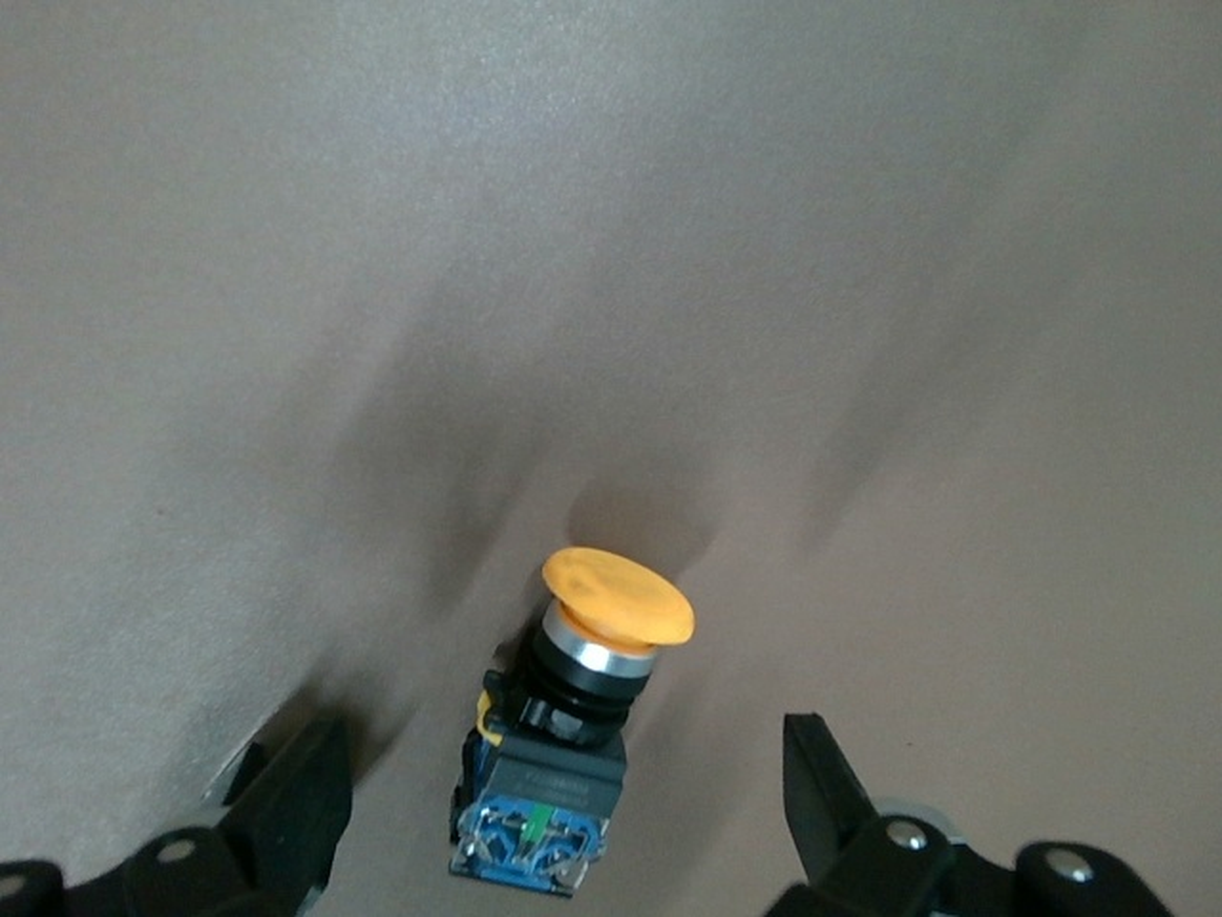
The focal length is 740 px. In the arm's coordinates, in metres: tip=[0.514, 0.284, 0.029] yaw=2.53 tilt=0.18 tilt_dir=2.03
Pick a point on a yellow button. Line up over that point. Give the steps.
Yellow button: at (617, 597)
Spot straight below the gripper: (563, 714)
Gap right in the picture: about 0.013 m
Gap up in the picture: about 0.027 m
Picture right, in the arm's axes = (cos(yaw), sin(yaw)) = (cos(2.53), sin(2.53)) = (-0.819, 0.574)
Picture up, in the arm's axes = (-sin(yaw), cos(yaw)) = (-0.574, -0.819)
Move = gap right * picture right + gap up * picture up = 0.013 * (-0.819, 0.574) + 0.027 * (-0.574, -0.819) = (-0.026, -0.015) m
Target = tip + move = (0.514, 0.284) + (-0.026, -0.015) = (0.488, 0.269) m
Length of the move = sqrt((-0.026)^2 + (-0.015)^2) = 0.030 m
Already lined up (within 0.02 m)? 0.030 >= 0.02, so no
